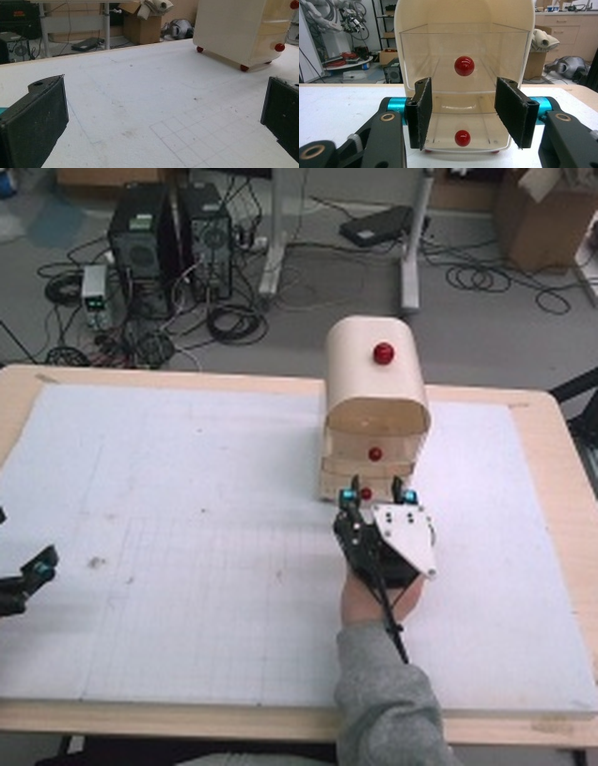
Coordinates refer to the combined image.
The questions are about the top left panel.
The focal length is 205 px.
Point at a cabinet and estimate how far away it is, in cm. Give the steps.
Position in the image: (246, 12)
Opposite edges: (199, 3), (291, 18)
Size in the image = √((291 − 199)² + (18 − 3)²) = 93 px
Actual size ≈ 19.0 cm
Distance from the camera = focal length × actual size ÷ size in the image = 205 × 19.0 ÷ 93 = 41.9 cm
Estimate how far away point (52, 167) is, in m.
0.19
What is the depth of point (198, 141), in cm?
23.5
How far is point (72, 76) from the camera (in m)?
0.36
